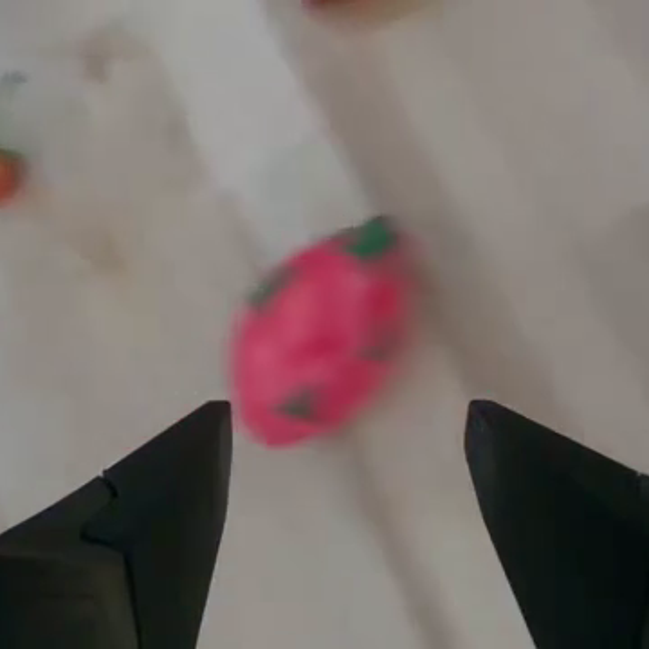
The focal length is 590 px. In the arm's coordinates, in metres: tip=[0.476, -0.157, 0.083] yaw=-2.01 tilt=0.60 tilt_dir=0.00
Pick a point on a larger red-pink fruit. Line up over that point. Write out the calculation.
Larger red-pink fruit: pixel (318, 352)
Where the gripper would land: (405, 435)
Gap right in the image ~ -0.017 m
Gap up in the image ~ 0.022 m
Image right, in the arm's axes = (cos(yaw), sin(yaw)) = (cos(-2.01), sin(-2.01)) = (-0.425, -0.905)
Image up, in the arm's axes = (-sin(yaw), cos(yaw)) = (0.905, -0.425)
Move = gap right * image right + gap up * image up = -0.017 * (-0.425, -0.905) + 0.022 * (0.905, -0.425) = (0.027, 0.006) m
Goal = tip + move = (0.476, -0.157) + (0.027, 0.006) = (0.503, -0.151) m
Distance to move = sqrt(0.027**2 + 0.006**2) = 0.028 m
Already lined up (within 0.02 m)? 0.028 >= 0.02, so no
